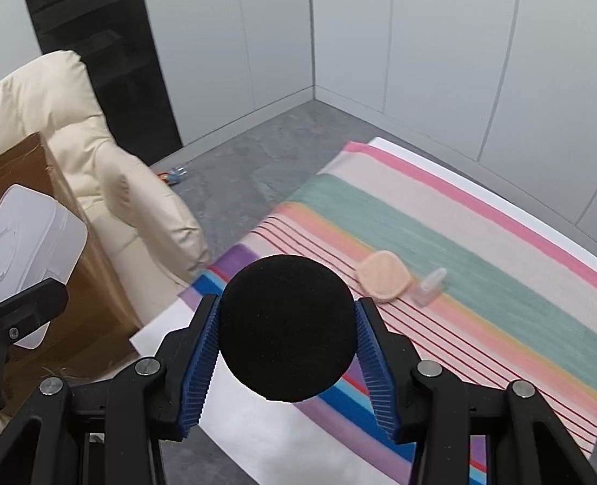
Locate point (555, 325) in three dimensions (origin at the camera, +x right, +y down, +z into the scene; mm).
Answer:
(348, 120, 342)

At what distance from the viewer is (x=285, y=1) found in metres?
1.137

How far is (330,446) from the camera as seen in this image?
0.289 metres

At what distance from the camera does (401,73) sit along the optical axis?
1.151 metres

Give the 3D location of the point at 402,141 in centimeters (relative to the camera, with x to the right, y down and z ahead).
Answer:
(45.6, -43.2, 135.1)

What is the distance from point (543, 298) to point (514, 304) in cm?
5.5

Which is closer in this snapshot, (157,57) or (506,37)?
(506,37)

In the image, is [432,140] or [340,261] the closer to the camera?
[340,261]

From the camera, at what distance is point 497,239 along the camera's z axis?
0.439m

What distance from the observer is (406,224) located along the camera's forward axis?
1.527 ft

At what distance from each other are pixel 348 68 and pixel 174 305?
4.341 ft

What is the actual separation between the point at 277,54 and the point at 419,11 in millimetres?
653

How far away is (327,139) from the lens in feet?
4.534

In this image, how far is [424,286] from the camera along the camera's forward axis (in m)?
0.367

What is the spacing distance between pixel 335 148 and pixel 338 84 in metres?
0.373

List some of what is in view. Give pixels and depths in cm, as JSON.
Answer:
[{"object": "striped cloth", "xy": [471, 256], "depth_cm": 42.4}]

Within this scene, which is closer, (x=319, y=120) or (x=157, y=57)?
(x=157, y=57)

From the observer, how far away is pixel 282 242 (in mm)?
453
